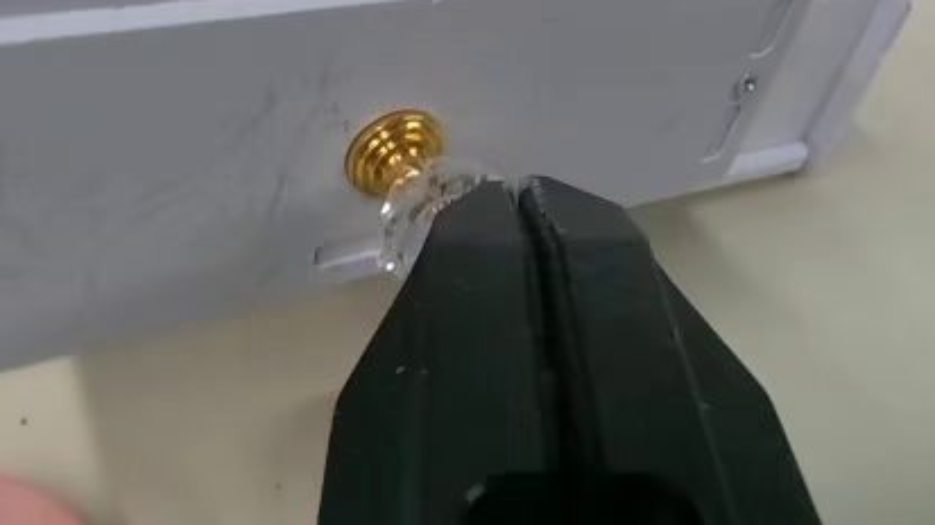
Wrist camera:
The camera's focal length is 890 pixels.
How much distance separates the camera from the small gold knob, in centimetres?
11.1 cm

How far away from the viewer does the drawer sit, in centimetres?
10.5 cm

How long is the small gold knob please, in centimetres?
1.3 cm

